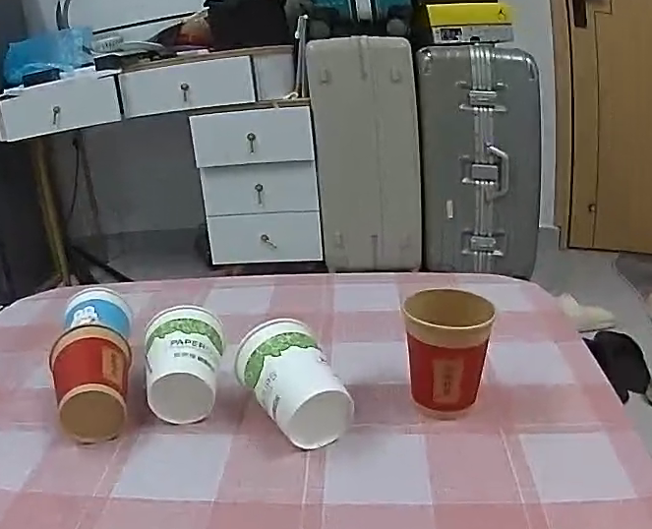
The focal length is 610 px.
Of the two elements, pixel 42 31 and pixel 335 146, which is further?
pixel 42 31

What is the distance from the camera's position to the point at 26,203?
6.602 feet

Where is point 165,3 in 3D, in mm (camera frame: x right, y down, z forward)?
(-525, -986, 2033)

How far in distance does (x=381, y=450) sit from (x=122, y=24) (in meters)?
2.080

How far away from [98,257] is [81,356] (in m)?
2.014

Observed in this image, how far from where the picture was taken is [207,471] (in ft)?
1.337

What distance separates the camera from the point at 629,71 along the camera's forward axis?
7.104ft

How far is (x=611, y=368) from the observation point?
141.5 cm

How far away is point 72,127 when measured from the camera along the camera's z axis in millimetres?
1716

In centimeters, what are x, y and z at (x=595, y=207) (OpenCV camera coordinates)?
(112.3, -28.2, 234.3)

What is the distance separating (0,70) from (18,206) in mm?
517

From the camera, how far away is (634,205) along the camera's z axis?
2.335 m

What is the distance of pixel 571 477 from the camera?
393mm

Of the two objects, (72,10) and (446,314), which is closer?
(446,314)

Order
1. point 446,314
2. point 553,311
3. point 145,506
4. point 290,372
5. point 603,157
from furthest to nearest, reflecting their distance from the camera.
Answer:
point 603,157, point 553,311, point 446,314, point 290,372, point 145,506

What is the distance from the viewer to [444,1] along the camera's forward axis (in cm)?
173.6

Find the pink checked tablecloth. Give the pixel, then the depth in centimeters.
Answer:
(415,496), 38.0 centimeters

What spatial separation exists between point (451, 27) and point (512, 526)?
168.4cm
